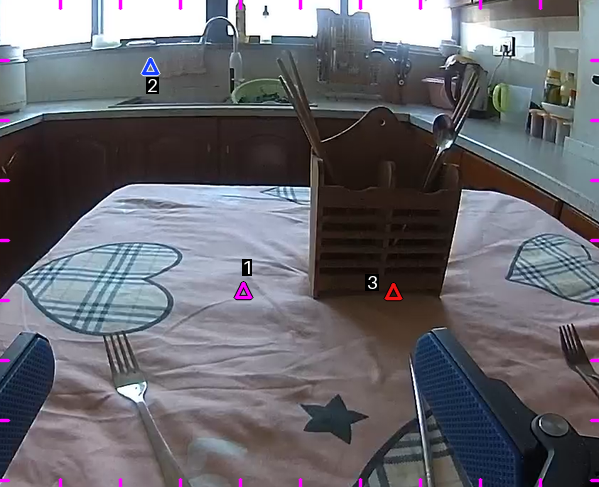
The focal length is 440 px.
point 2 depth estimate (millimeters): 1937
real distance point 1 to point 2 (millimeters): 1870
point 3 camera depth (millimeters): 459
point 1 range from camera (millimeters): 448
